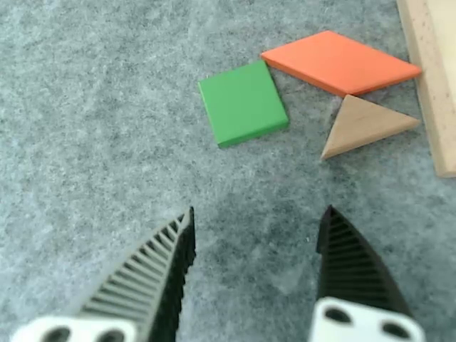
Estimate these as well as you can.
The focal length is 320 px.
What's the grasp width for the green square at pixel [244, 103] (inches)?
About 1.3 in.
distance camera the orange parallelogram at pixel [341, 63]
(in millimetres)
About 146 mm.
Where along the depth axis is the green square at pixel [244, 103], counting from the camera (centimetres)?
About 14.3 cm.
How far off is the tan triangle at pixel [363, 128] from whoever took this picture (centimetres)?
About 13.7 cm.
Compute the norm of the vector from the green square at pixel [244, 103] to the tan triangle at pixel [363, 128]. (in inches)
About 2.0 in.
